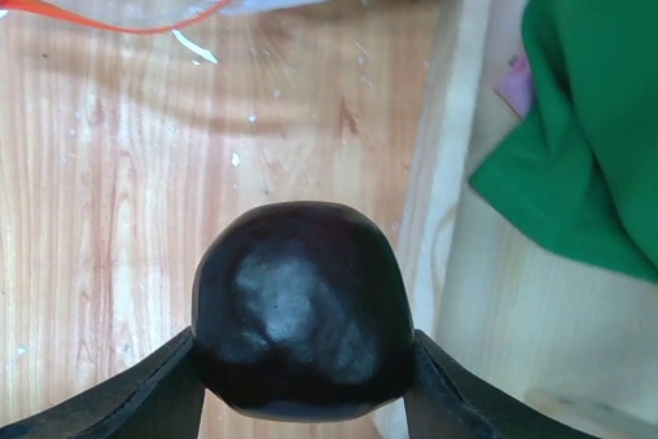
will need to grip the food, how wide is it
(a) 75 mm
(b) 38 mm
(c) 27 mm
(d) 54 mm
(d)
